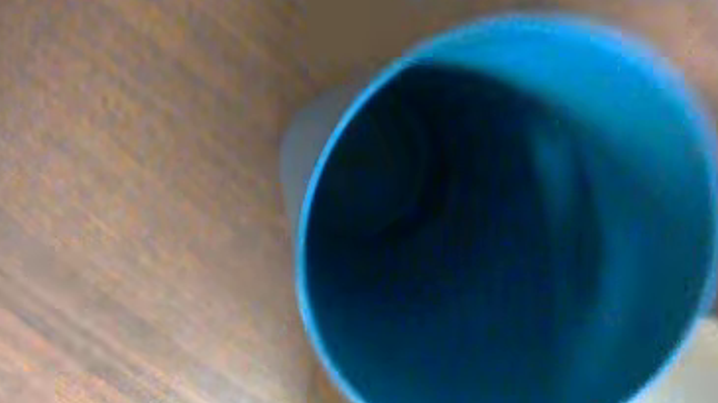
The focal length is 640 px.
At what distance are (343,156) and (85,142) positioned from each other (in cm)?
11.3

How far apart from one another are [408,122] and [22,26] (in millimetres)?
168

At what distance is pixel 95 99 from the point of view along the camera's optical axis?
0.27 m

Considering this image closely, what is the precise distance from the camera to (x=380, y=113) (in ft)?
0.94

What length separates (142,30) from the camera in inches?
10.46

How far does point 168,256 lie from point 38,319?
6.6 centimetres

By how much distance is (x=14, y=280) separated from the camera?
27.2 cm

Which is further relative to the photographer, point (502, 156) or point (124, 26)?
point (124, 26)

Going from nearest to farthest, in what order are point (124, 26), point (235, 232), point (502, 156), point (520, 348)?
point (520, 348), point (502, 156), point (124, 26), point (235, 232)

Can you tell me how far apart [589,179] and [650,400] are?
0.06 m

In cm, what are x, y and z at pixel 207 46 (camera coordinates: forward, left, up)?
(27.2, 6.5, 6.6)

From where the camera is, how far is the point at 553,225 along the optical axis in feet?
0.64

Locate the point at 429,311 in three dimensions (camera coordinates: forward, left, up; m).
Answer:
(0.211, -0.023, -0.036)

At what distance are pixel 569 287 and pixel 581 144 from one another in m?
0.04

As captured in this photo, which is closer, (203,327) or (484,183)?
(484,183)

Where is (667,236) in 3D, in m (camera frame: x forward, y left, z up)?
(0.151, -0.070, -0.008)

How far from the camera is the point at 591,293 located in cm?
17.0

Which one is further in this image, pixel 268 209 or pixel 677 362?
pixel 268 209

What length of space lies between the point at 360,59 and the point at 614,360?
17.7 cm

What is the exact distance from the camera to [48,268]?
0.27m

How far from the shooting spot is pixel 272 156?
28.6 centimetres

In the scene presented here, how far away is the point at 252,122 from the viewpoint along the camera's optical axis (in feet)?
0.92

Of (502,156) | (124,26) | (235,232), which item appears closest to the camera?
(502,156)
